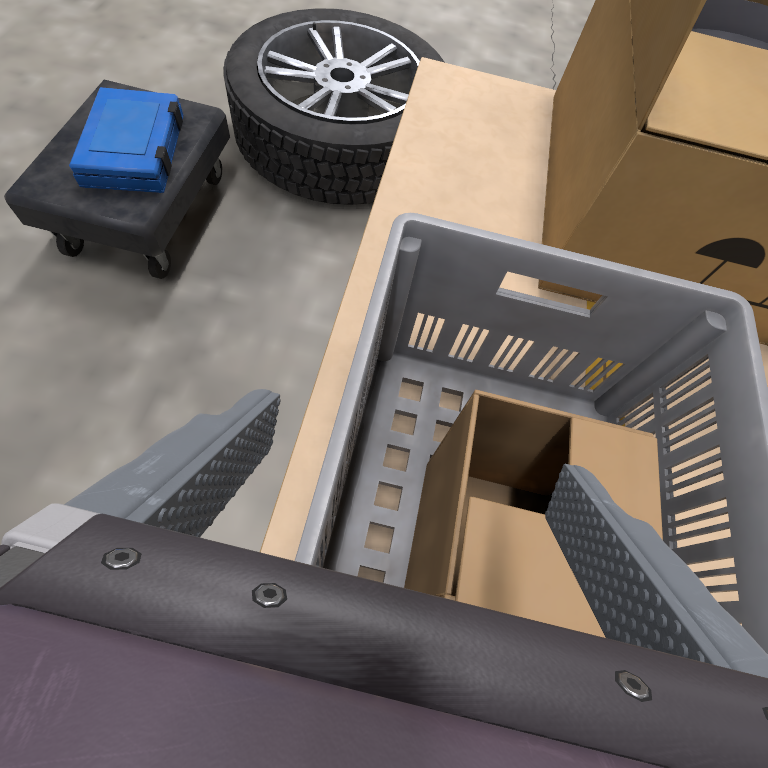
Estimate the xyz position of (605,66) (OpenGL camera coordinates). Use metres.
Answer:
(0.280, 0.402, -0.597)

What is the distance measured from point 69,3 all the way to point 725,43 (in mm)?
2034

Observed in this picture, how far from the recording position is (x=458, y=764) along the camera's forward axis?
0.047 metres

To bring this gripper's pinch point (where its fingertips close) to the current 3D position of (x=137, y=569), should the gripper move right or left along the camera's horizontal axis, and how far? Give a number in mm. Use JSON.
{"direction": "left", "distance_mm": 45}

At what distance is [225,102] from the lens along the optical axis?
1471mm

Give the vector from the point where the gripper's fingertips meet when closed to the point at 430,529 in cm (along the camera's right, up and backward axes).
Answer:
(2.6, -9.1, -20.2)

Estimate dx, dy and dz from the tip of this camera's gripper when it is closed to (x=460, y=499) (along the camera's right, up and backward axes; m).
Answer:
(0.038, -0.047, -0.124)

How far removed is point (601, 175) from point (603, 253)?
98mm

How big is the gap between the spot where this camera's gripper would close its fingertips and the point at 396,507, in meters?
0.329

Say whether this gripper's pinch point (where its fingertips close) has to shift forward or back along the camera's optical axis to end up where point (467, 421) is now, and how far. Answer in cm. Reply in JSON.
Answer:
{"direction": "forward", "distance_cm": 16.0}

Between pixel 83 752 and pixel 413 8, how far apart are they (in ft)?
7.722

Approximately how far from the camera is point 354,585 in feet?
0.229

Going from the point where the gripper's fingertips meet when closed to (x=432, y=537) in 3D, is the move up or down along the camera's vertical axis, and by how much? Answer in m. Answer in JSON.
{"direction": "down", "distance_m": 0.092}

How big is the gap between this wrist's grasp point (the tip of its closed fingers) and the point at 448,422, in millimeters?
358

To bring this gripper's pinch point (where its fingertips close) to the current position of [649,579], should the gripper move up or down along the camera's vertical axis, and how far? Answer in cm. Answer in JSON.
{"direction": "down", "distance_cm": 1.9}

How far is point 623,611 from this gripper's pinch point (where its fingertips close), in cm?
8.5

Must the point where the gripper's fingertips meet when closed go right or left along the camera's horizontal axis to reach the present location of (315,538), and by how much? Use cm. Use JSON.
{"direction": "left", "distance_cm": 5.0}

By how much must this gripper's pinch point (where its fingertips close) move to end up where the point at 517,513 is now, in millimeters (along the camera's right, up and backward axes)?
(73, -54, -116)

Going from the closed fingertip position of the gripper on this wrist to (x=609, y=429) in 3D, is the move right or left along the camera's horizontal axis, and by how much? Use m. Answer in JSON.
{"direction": "right", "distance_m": 0.150}

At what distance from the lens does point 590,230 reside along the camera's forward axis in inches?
21.73
